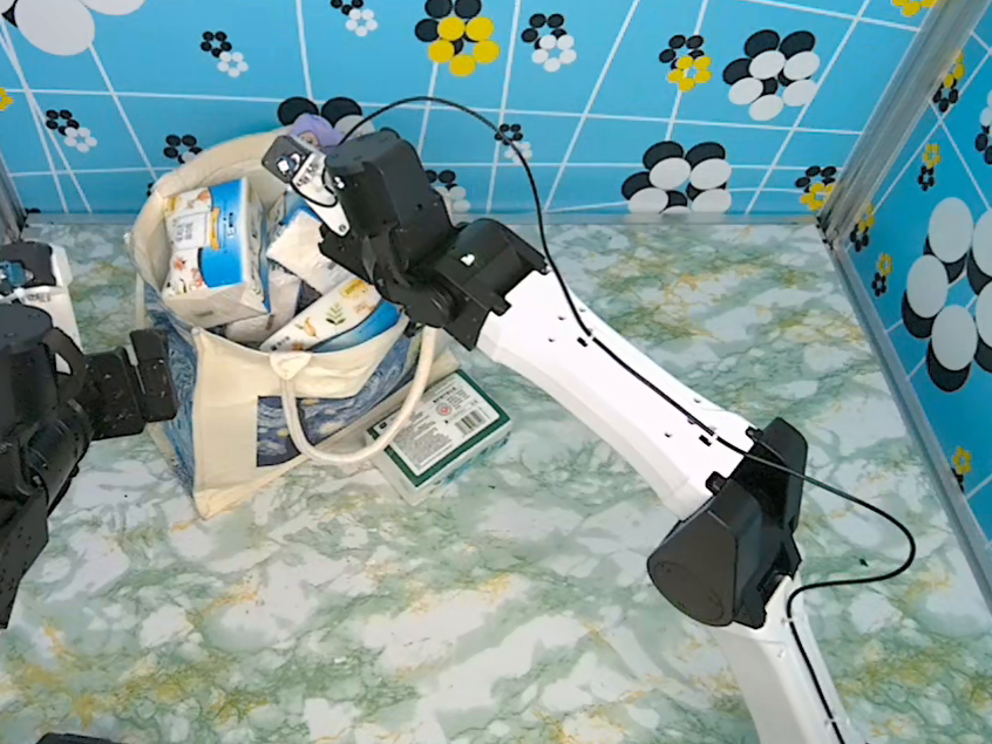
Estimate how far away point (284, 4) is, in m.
1.011
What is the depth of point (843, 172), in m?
1.195
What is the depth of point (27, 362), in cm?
47.6
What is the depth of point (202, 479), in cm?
90.0
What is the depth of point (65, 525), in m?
0.939
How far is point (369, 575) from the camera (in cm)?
90.5
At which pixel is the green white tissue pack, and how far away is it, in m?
(459, 421), 0.954 m
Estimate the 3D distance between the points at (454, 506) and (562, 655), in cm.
18.6
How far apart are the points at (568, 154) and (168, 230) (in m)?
0.599
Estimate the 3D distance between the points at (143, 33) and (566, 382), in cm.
73.1
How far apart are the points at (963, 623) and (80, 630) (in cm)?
89.4
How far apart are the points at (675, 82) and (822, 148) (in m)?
0.231
